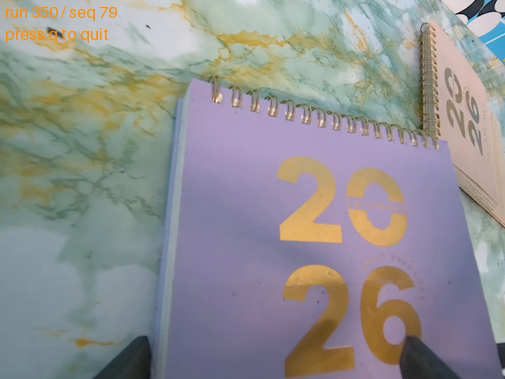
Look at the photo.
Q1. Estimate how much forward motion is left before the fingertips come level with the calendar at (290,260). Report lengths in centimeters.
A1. 3.0

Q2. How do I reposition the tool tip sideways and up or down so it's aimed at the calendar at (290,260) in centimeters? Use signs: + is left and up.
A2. [-0.8, 1.2]

